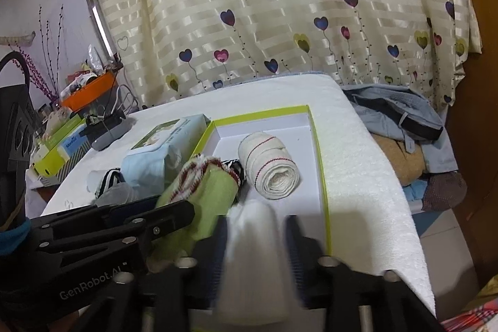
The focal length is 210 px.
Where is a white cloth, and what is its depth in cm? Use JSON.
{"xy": [270, 169], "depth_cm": 18.9}
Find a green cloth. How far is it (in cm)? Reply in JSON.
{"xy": [213, 199], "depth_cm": 17.6}
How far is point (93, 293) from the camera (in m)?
0.06
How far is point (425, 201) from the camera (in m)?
0.48
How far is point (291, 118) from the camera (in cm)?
30.2
